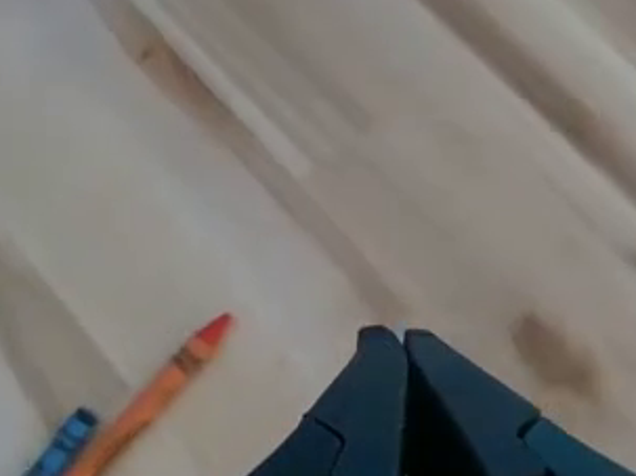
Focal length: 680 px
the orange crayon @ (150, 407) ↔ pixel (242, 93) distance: 12 cm
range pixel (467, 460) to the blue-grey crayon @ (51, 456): 20 cm
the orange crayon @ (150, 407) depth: 24 cm
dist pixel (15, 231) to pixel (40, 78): 6 cm
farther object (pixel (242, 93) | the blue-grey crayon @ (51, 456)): pixel (242, 93)
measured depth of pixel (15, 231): 26 cm
